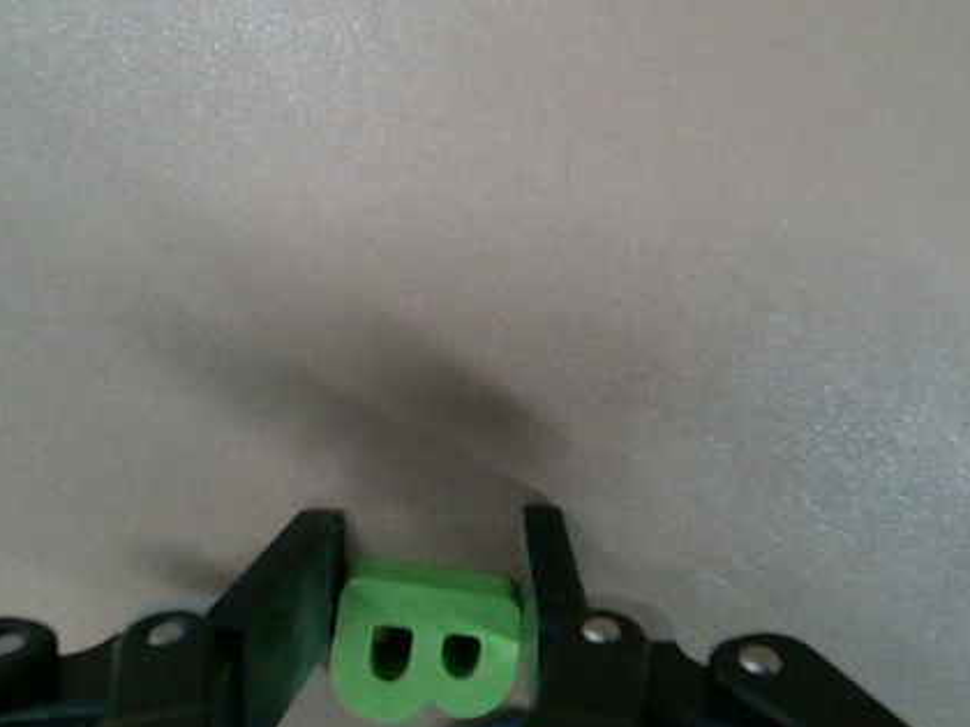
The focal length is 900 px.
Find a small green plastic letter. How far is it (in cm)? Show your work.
Location: (423, 635)
Edge pixels: (417, 712), (436, 568)
Size in the image = √((436 − 417)² + (712 − 568)²) = 145 px
Actual size ≈ 2.4 cm
Distance from the camera = focal length × actual size ÷ size in the image = 900 × 2.4 ÷ 145 = 14.9 cm
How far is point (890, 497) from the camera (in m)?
0.156
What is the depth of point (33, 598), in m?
0.151
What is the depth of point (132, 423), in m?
0.149
